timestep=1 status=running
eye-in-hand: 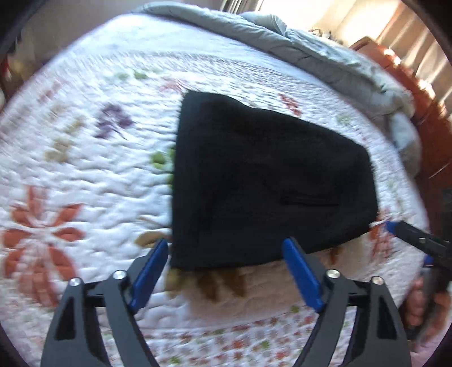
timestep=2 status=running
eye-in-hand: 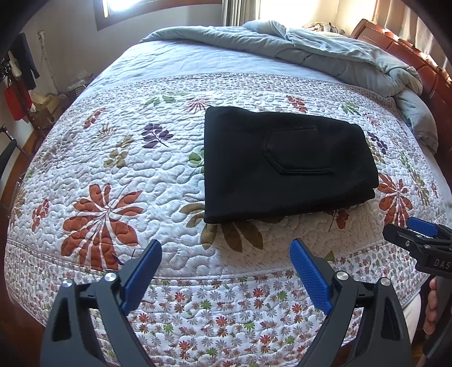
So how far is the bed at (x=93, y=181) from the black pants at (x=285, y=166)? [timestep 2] The estimated distance from the black pants at (x=285, y=166) to the bed at (x=93, y=181) is 13.2 inches.
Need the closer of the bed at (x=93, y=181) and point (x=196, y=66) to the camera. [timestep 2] Out of the bed at (x=93, y=181) and point (x=196, y=66), closest to the camera is the bed at (x=93, y=181).
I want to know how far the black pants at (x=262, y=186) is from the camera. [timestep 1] The black pants at (x=262, y=186) appears at a camera distance of 7.1 inches.
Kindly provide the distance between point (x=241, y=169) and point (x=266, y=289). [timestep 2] A string stretched from point (x=241, y=169) to point (x=266, y=289) would measure 6.6 inches.
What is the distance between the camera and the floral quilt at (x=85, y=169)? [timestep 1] The floral quilt at (x=85, y=169) sits 6.2 inches from the camera.
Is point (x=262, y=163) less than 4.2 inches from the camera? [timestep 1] No
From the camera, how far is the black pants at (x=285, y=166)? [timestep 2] The black pants at (x=285, y=166) sits 9.4 inches from the camera.
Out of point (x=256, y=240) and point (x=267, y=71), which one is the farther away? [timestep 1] Comparing point (x=267, y=71) and point (x=256, y=240), the more distant object is point (x=267, y=71).
